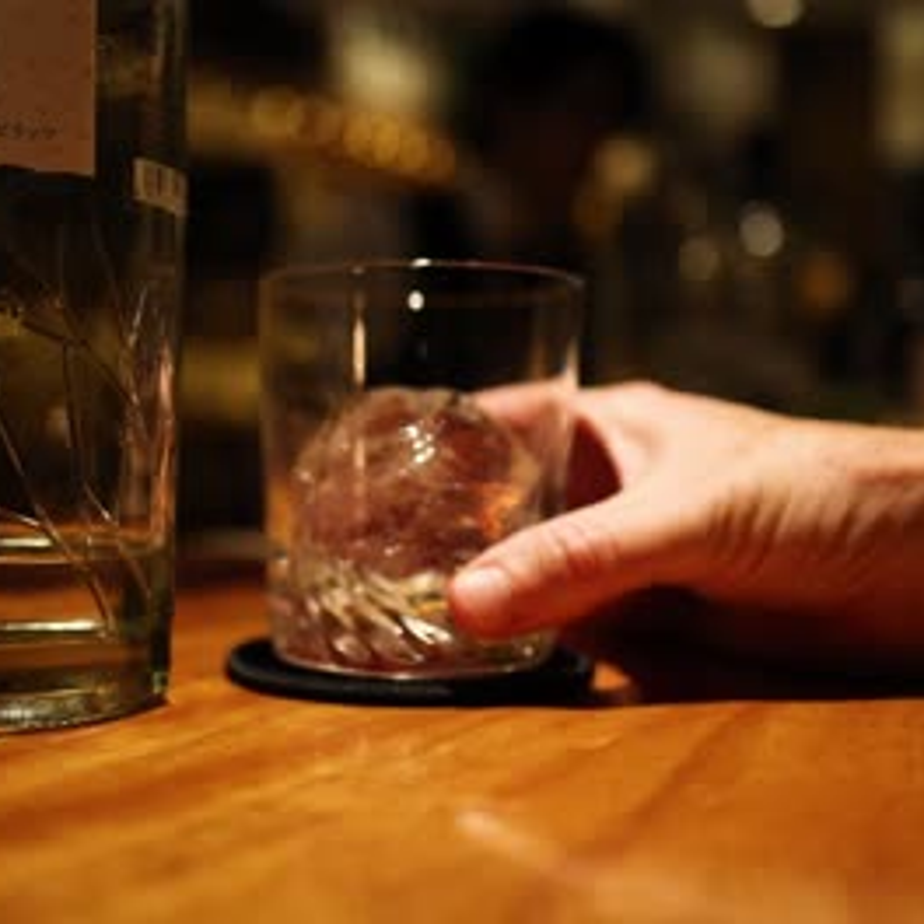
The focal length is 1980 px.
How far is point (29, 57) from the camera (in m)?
0.428
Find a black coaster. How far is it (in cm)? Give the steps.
Location: (411, 691)
Endpoints: (225, 670), (589, 691)
Apparent span = sqrt((589 - 225)^2 + (691 - 670)^2) = 365 px
Physical span: about 8.9 cm
Distance from the camera = focal length * physical span / apparent span = 1980 * 8.9 / 365 = 48.3 cm
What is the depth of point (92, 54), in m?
0.438
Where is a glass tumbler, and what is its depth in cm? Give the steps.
Location: (407, 453)
Endpoints: (358, 673), (449, 264)
Apparent span = sqrt((449 - 358)^2 + (673 - 264)^2) = 419 px
Physical span: about 11.1 cm
Distance from the camera = focal length * physical span / apparent span = 1980 * 11.1 / 419 = 52.5 cm
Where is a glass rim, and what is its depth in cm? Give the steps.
Location: (418, 267)
Endpoints: (267, 271), (582, 278)
Apparent span = sqrt((582 - 267)^2 + (278 - 271)^2) = 315 px
Physical span: about 8.3 cm
Distance from the camera = focal length * physical span / apparent span = 1980 * 8.3 / 315 = 52.2 cm
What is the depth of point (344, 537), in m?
0.511
